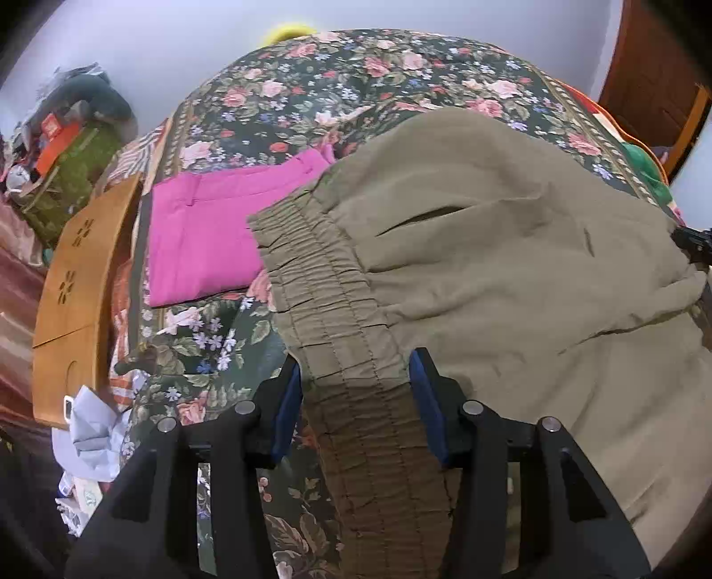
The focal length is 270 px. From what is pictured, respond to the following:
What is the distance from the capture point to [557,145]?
258mm

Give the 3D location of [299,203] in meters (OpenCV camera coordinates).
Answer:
(-0.041, -0.058, 0.181)

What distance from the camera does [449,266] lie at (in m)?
0.139

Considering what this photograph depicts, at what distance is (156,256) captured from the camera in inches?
9.56

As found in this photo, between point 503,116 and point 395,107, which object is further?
point 503,116

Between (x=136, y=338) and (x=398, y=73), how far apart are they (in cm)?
54.5

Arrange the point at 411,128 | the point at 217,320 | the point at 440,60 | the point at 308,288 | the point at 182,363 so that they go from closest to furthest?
the point at 308,288 → the point at 411,128 → the point at 182,363 → the point at 217,320 → the point at 440,60

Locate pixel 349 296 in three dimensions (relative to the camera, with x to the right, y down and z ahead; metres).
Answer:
(-0.004, 0.005, 0.138)

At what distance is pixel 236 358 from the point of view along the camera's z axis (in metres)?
0.159

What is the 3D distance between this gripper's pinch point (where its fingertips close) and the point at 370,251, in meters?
0.057

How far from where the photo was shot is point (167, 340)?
0.194 metres

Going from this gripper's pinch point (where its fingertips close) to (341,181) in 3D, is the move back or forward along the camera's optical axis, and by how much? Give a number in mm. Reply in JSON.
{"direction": "forward", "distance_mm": 47}

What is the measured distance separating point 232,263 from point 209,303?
4.6 cm

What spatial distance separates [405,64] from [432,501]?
22.31 inches

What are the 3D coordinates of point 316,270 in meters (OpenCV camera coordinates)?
(-0.023, -0.009, 0.151)

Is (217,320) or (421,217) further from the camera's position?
(217,320)

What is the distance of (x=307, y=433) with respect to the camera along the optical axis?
0.128m

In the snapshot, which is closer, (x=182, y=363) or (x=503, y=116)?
(x=182, y=363)

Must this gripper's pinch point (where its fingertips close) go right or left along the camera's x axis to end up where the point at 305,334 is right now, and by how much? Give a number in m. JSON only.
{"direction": "left", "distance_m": 0.025}

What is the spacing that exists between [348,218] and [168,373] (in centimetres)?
20.0

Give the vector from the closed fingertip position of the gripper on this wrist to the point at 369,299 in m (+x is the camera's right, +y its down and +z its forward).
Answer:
(0.006, -0.028, 0.004)

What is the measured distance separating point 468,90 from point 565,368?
1.402ft

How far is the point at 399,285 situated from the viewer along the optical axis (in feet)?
0.446

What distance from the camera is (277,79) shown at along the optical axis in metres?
0.369

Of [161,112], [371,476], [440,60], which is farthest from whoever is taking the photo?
[161,112]

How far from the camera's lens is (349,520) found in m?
0.087

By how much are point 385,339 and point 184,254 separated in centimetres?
23.7
